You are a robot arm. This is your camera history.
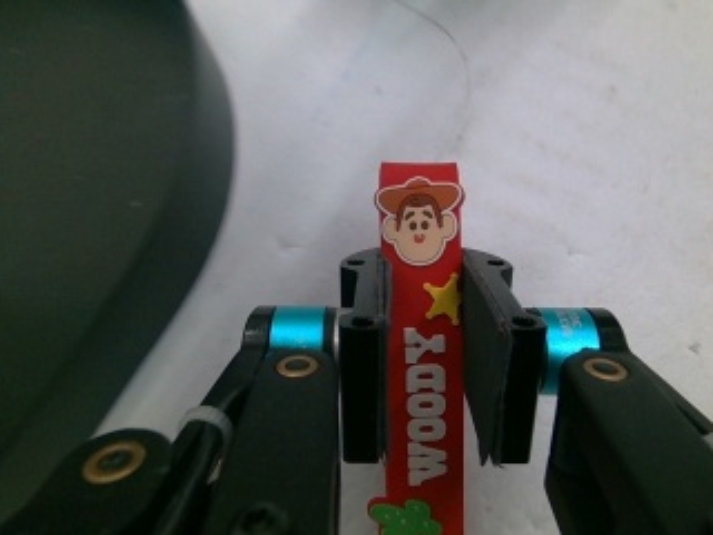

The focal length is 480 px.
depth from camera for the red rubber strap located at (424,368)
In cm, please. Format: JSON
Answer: {"value_cm": 8.6}
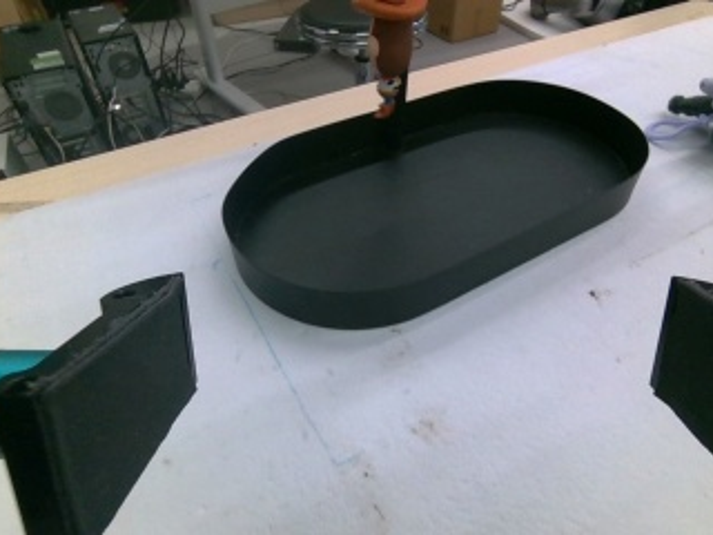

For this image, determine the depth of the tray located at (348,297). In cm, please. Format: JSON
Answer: {"value_cm": 23.2}
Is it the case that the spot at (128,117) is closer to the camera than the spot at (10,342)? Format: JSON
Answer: {"value": false}
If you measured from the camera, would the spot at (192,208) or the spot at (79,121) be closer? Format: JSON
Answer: {"value": "spot at (192,208)"}
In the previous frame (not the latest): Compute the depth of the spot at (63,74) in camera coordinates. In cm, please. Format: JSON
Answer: {"value_cm": 14.3}
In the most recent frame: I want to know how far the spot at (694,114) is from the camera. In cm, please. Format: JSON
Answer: {"value_cm": 38.4}
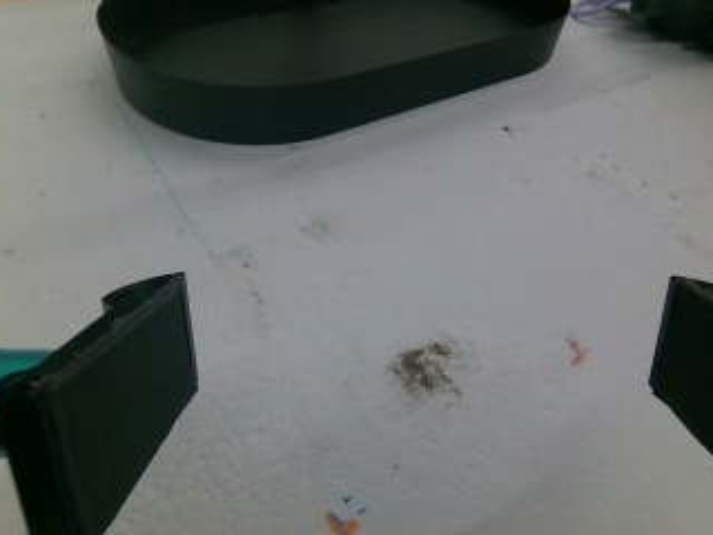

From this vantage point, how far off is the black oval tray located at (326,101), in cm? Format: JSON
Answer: {"value_cm": 22.3}
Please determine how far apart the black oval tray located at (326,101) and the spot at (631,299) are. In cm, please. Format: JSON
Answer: {"value_cm": 15.5}
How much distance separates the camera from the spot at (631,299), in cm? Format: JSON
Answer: {"value_cm": 18.3}
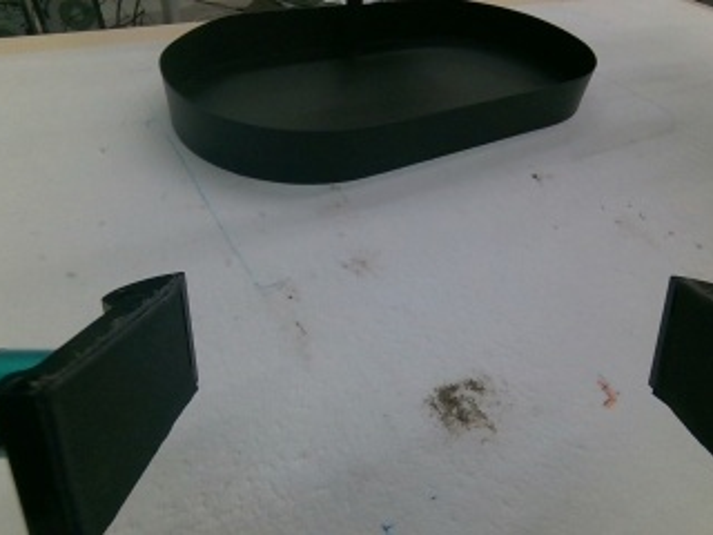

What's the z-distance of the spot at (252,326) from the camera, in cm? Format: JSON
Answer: {"value_cm": 17.5}
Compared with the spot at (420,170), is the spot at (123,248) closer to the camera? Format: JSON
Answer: {"value": true}
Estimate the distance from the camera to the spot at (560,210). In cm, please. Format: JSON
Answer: {"value_cm": 24.5}
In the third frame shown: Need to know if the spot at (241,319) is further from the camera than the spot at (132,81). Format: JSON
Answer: {"value": false}
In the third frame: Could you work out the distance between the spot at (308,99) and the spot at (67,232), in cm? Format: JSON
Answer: {"value_cm": 11.2}
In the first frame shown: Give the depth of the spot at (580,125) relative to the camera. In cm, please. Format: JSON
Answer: {"value_cm": 13.4}
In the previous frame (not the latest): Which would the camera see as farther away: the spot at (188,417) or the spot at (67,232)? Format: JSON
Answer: {"value": "spot at (67,232)"}
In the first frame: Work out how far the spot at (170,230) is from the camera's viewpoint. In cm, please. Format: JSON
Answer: {"value_cm": 11.4}
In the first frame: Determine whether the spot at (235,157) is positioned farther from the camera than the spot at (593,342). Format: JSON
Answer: {"value": true}
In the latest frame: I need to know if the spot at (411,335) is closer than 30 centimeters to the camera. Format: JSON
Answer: {"value": true}
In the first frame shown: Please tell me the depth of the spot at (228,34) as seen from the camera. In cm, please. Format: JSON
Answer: {"value_cm": 14.7}
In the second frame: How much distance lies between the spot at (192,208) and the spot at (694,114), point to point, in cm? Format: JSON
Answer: {"value_cm": 40.0}
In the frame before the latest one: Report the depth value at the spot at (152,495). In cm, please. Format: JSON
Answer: {"value_cm": 12.6}
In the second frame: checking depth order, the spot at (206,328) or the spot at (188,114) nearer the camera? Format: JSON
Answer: {"value": "spot at (206,328)"}
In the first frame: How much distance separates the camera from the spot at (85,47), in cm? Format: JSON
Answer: {"value_cm": 14.4}
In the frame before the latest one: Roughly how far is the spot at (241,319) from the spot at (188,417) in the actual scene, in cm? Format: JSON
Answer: {"value_cm": 3.6}
